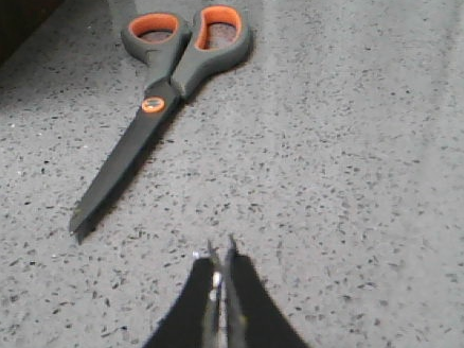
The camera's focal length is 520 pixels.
How long is a straight line from the fingertips to the scissors at <164, 97> in centimeters? Just the number.
=> 16
